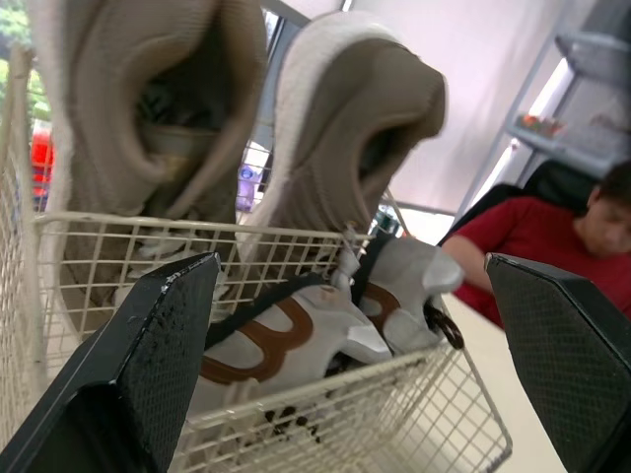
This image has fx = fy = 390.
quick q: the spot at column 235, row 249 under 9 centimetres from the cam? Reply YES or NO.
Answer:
NO.
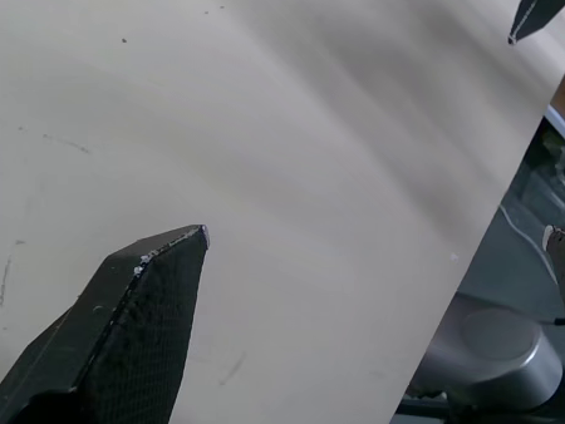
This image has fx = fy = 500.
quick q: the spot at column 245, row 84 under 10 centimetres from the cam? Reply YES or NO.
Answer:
NO.
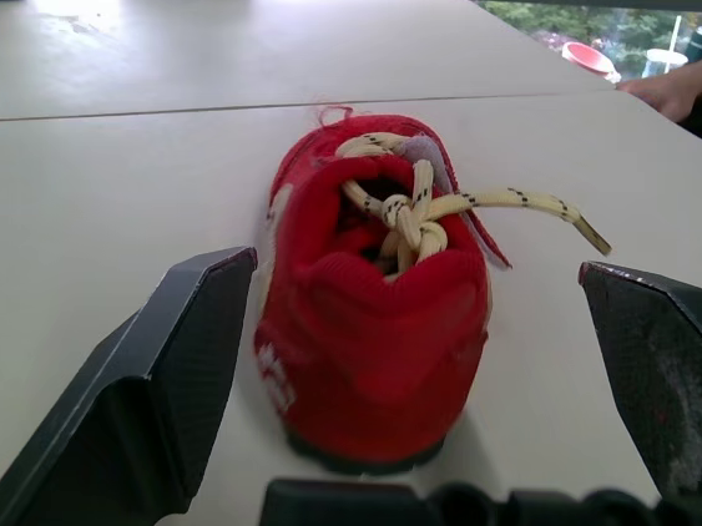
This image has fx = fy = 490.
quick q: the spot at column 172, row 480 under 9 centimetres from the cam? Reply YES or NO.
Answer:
YES.
